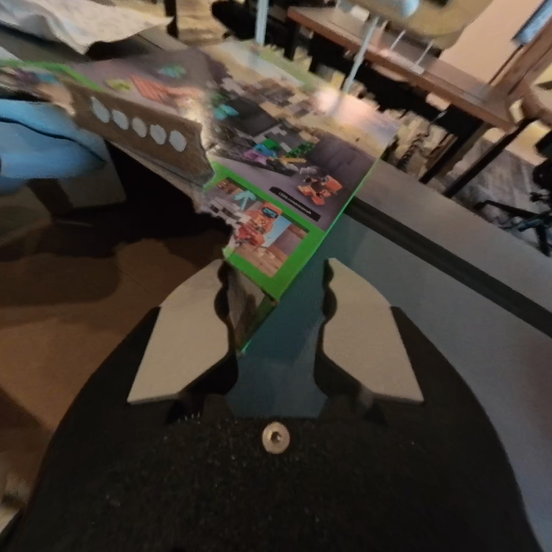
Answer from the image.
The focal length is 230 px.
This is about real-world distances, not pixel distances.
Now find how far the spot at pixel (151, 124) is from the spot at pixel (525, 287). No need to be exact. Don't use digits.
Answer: Forty-five centimetres.
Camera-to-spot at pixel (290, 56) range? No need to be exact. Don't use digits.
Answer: One hundred fifty-six centimetres.
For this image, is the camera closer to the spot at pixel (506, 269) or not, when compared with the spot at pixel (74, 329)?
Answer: No.
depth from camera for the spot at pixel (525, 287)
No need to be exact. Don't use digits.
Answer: Thirty-one centimetres.
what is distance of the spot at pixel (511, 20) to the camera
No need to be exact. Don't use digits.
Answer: Two hundred sixty-three centimetres.
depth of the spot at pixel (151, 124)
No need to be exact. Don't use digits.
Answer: Ten centimetres.
